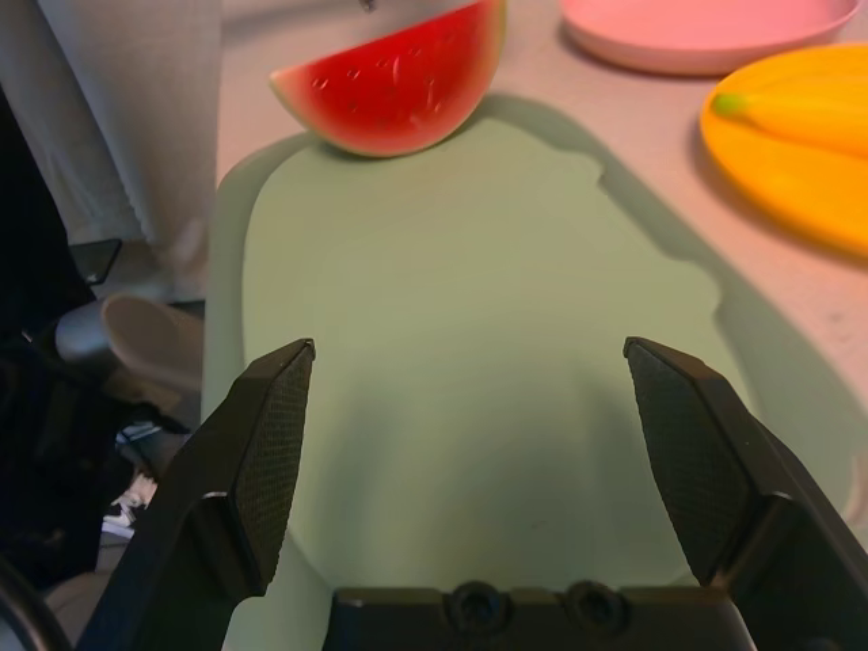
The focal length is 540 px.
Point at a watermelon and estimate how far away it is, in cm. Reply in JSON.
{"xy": [389, 95], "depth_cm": 27.4}
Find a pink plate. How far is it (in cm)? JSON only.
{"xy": [655, 30], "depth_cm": 38.6}
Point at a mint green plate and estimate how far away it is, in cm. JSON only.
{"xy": [468, 278], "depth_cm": 23.9}
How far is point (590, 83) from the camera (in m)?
0.351
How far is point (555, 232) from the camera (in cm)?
25.1
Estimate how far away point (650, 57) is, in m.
0.339
